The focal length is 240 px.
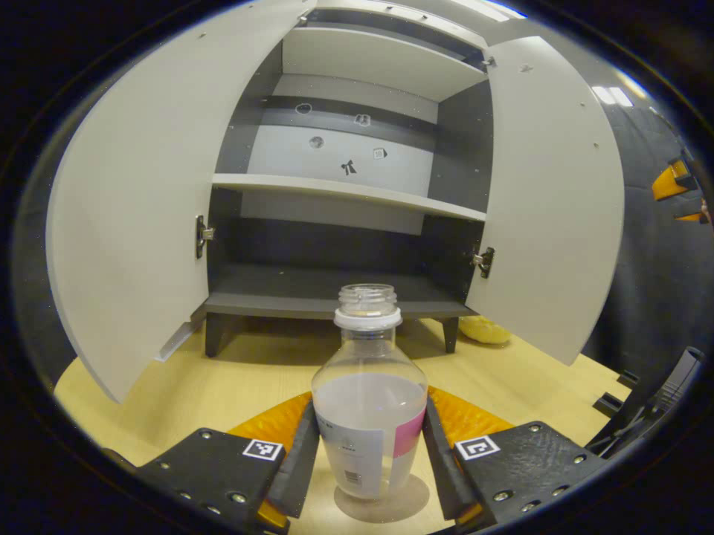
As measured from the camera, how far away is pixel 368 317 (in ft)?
0.306

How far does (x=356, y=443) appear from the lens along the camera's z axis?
0.256 ft

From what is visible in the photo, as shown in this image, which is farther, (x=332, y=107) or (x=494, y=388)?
(x=332, y=107)

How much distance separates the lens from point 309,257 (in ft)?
0.991

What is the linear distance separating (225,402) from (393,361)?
13.2cm

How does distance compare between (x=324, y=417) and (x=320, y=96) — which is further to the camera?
(x=320, y=96)

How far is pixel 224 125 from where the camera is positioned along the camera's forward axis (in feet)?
0.411

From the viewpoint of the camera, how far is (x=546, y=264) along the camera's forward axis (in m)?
0.128

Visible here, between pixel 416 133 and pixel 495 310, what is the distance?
0.954 ft

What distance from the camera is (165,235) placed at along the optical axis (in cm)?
9.1

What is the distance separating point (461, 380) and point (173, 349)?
0.271 meters

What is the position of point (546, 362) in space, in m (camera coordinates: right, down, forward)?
(0.228, 0.130, 0.196)

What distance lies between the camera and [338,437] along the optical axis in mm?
82

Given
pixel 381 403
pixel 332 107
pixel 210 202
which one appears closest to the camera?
pixel 381 403

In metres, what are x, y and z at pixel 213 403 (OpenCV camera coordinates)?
(-0.104, 0.110, 0.121)

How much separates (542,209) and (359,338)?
0.530 feet

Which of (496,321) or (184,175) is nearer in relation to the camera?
(184,175)

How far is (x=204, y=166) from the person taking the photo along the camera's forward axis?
11.8 cm

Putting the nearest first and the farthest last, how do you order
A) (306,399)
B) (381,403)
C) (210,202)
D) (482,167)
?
(381,403) → (306,399) → (210,202) → (482,167)

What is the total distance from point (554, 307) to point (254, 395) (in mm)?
225

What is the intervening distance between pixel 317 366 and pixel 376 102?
379mm

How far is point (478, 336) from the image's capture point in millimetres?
234

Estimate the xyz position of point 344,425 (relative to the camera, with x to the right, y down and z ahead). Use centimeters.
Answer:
(-0.6, 7.6, 8.0)
